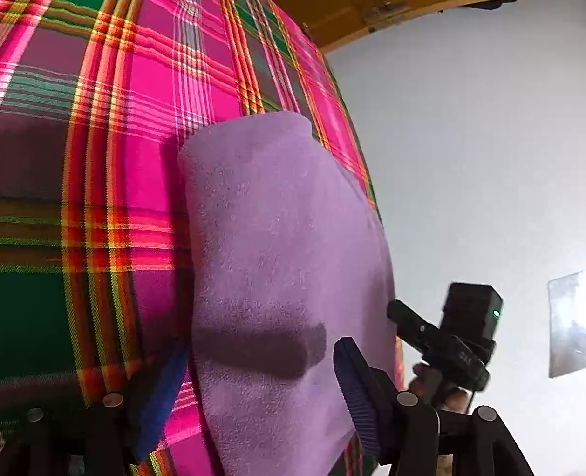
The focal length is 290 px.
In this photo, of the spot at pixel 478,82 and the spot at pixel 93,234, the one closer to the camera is the spot at pixel 93,234.
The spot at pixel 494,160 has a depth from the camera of 837mm.
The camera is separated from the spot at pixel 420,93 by 969mm.
